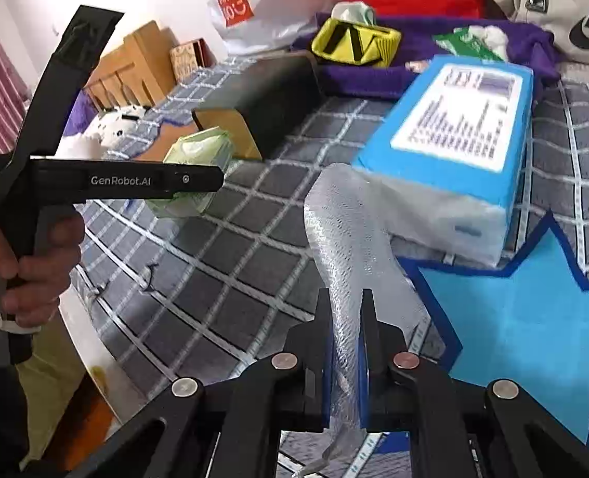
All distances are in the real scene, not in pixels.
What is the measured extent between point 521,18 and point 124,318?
56.3cm

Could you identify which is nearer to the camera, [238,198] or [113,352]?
[113,352]

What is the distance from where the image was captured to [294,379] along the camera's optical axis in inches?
2.98

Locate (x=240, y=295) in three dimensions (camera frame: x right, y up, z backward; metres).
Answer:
(-0.037, -0.038, -0.210)

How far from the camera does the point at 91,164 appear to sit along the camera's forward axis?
131 millimetres

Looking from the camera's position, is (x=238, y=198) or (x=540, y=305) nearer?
(x=540, y=305)

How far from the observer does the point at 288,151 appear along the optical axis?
0.29 metres

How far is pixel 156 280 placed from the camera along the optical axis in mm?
247

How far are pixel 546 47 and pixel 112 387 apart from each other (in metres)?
0.54

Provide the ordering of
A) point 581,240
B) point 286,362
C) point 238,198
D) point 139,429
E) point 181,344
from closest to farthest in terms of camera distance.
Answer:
point 139,429 → point 286,362 → point 581,240 → point 181,344 → point 238,198

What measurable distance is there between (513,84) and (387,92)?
0.14 metres

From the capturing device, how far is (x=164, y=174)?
0.529 feet

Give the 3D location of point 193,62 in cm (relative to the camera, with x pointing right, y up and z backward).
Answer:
(-33.2, 52.8, -84.4)

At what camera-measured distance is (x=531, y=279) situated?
141mm

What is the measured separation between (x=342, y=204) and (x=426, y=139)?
7.4 cm

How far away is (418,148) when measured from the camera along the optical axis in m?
0.16

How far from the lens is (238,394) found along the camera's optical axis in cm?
6.7

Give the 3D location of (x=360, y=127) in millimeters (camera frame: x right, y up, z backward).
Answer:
(60, 103, -280)

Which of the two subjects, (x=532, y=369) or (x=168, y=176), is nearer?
(x=532, y=369)

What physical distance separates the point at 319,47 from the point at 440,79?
21.8cm

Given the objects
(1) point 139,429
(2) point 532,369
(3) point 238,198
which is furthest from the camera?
(3) point 238,198

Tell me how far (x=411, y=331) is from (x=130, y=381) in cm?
19.2

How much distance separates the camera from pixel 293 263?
0.690ft
